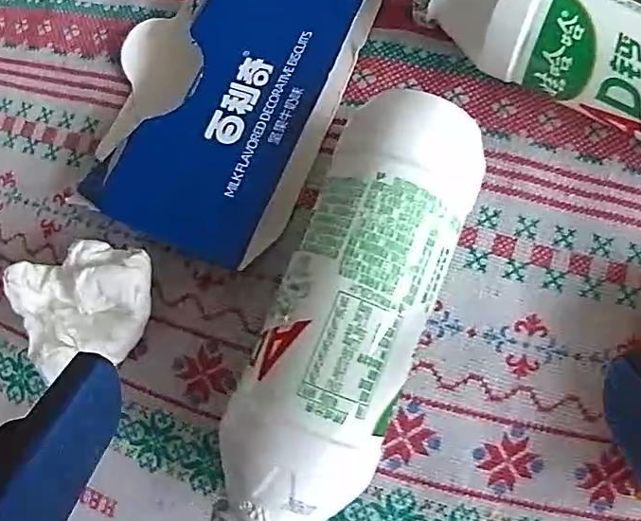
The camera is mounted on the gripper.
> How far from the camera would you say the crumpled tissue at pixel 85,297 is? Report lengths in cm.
15.0 centimetres
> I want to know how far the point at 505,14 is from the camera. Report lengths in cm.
13.5 centimetres
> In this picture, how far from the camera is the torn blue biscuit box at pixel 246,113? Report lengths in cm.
15.4 centimetres
